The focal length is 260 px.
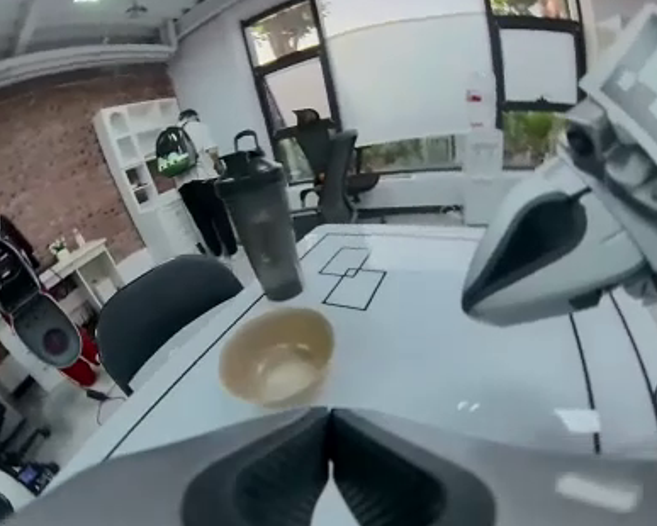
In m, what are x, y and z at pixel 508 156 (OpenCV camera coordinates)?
(1.859, -1.123, 2.266)

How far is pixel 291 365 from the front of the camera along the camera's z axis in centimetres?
26.3

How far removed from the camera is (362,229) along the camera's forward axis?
556mm

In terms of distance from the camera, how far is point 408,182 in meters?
2.523

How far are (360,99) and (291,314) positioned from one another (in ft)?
9.571

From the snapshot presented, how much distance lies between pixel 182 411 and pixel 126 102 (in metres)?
3.627

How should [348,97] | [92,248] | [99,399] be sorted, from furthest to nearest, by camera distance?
1. [348,97]
2. [92,248]
3. [99,399]

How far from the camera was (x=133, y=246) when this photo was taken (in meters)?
2.529

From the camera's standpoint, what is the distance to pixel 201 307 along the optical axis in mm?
677

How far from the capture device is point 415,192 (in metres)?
2.551

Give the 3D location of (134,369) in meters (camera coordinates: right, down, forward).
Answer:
(-0.487, 0.262, 0.520)

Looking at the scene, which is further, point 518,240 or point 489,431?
point 489,431

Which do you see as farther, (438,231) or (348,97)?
(348,97)

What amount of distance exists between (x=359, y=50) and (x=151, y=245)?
3078 millimetres

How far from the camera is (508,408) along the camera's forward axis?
0.175 m

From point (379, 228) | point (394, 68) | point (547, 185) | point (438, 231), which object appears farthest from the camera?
point (394, 68)

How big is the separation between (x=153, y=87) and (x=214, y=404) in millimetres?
3930

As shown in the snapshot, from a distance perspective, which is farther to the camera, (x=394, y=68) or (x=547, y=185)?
(x=394, y=68)

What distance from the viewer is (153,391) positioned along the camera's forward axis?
26.6 cm

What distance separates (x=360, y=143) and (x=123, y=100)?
2829 mm

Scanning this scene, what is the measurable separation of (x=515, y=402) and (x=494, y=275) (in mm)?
131

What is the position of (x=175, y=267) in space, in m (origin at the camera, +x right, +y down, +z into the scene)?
(-0.432, 0.008, 0.662)

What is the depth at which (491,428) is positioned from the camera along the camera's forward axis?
16.5cm
